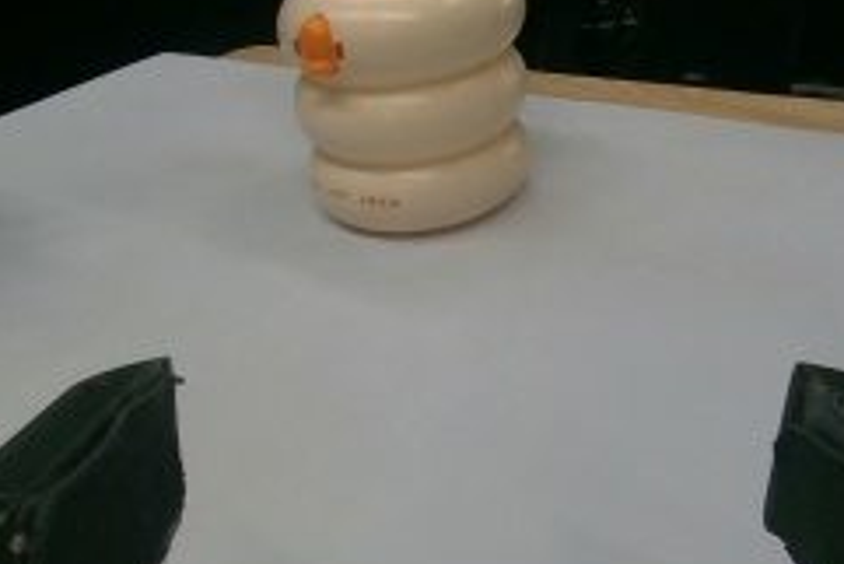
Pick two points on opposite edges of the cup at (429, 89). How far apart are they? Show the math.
Real span: about 9.6 cm
Edges: (298, 119), (523, 68)
Span in pixels = sqrt((523 - 298)^2 + (119 - 68)^2) = 231 px
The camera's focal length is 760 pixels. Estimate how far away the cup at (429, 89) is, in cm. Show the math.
Distance from the camera = focal length * real span / span in pixels = 760 * 9.6 / 231 = 31.6 cm
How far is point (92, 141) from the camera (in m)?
0.499
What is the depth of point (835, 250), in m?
0.286
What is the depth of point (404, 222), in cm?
32.7
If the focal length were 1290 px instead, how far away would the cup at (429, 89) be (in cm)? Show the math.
Distance from the camera = focal length * real span / span in pixels = 1290 * 9.6 / 231 = 53.6 cm
